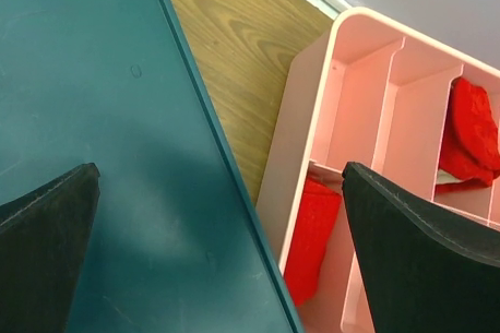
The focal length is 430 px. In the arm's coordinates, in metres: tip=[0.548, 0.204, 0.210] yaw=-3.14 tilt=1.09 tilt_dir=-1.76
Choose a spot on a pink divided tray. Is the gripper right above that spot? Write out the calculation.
Pink divided tray: pixel (365, 93)
Where the gripper would land: (198, 177)
Error right in the picture ≈ 0.170 m
Error up in the picture ≈ 0.074 m
Picture right, in the arm's axes = (cos(yaw), sin(yaw)) = (cos(-3.14), sin(-3.14)) = (-1.000, -0.002)
Picture up, in the arm's axes = (-sin(yaw), cos(yaw)) = (0.002, -1.000)
Move = error right × picture right + error up × picture up = 0.170 × (-1.000, -0.002) + 0.074 × (0.002, -1.000) = (-0.170, -0.074) m
New position = tip + move = (0.548, 0.204) + (-0.170, -0.074) = (0.378, 0.130) m
Length of the move = √((-0.170)² + (-0.074)²) = 0.185 m
Lined up (within 0.02 m)? 0.185 ≥ 0.02, so no
